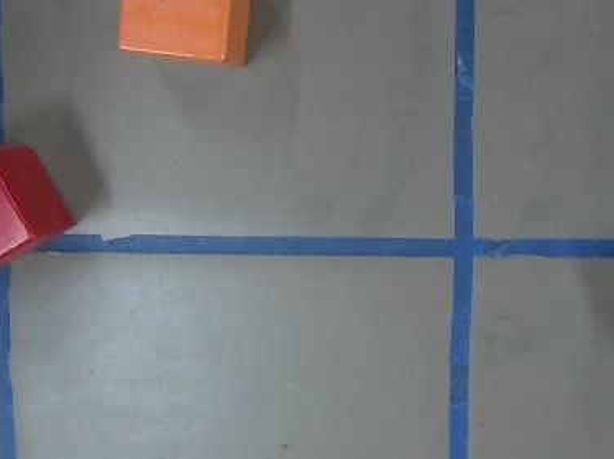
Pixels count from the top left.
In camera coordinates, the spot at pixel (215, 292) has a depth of 40.9 cm.
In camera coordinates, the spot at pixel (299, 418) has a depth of 41.4 cm.
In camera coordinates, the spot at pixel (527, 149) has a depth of 38.2 cm.
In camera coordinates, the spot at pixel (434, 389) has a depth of 40.4 cm.
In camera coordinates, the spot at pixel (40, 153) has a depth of 40.8 cm.
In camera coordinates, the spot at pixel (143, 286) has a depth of 41.2 cm.
